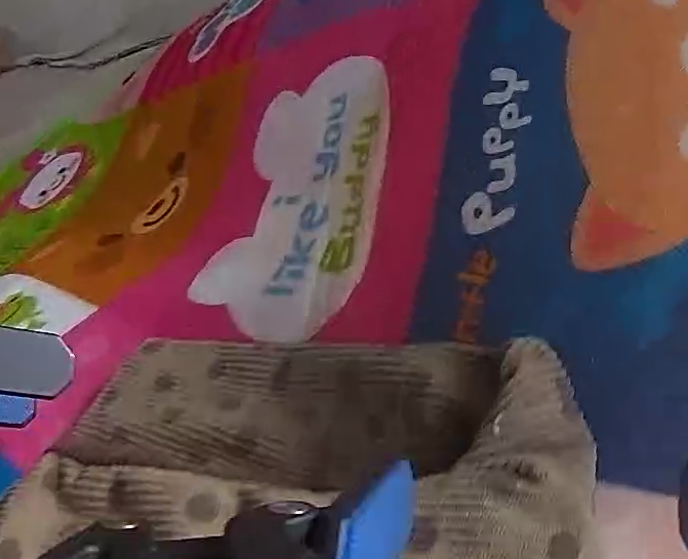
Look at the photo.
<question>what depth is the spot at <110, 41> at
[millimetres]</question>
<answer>1261</answer>
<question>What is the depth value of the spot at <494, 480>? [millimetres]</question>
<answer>185</answer>
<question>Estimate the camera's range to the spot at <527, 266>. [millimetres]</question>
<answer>244</answer>
